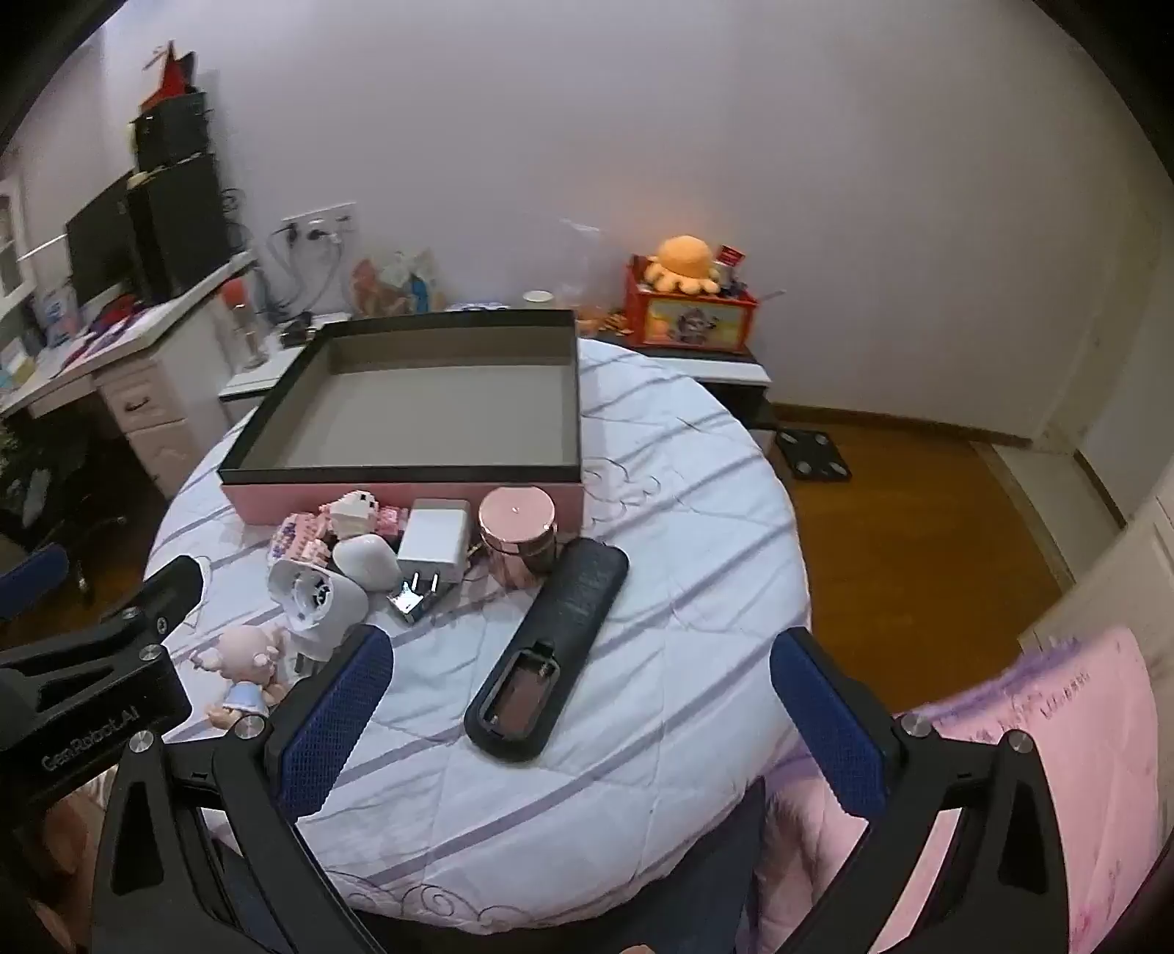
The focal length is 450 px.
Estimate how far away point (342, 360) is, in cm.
42.0
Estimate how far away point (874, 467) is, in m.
1.390
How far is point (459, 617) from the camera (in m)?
0.251
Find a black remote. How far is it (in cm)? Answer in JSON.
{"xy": [511, 717], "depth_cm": 20.6}
